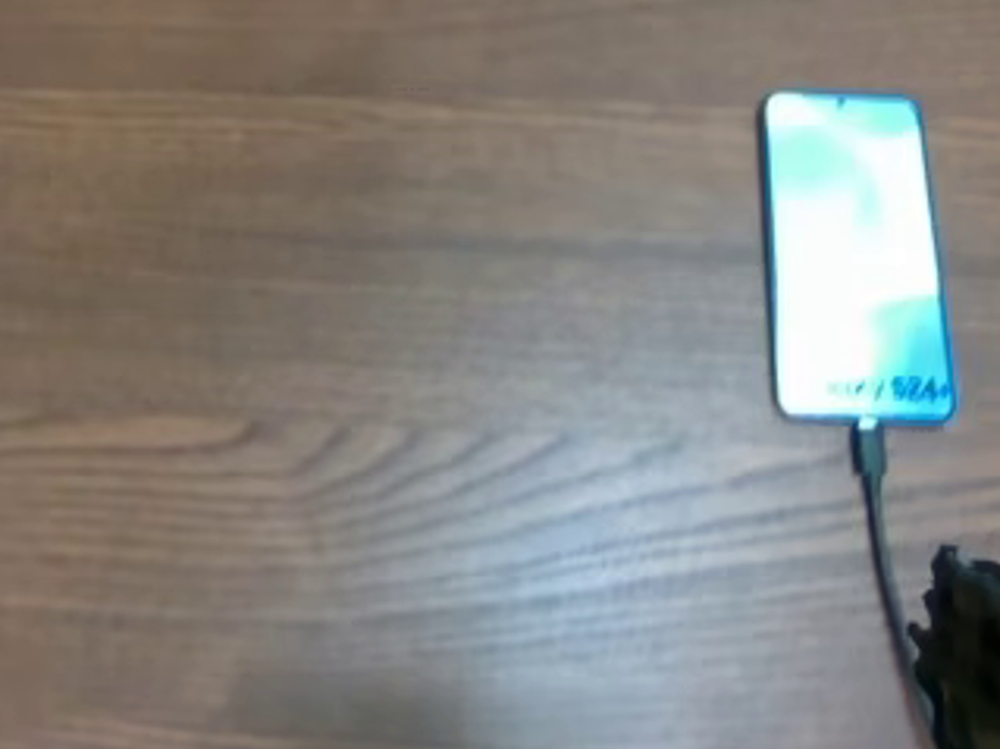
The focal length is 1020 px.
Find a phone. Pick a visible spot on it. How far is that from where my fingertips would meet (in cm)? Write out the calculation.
Where the fingertips would meet: at (445, 601), depth ≈ 9.5 cm
Phone: at (851, 236), depth ≈ 46.5 cm
Ahead = object depth - fingertip depth = 46.5 - 9.5 = 37.0 cm
Right of the fingertips ≈ 18.2 cm
Down from the fingertips ≈ -3.6 cm
Total distance = √(ahead² + right² + down²) = √(37.0² + 18.2² + (-3.6)²) = 41.4 cm
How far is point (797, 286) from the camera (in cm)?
45.6
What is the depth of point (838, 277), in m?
0.46
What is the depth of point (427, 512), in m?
0.42
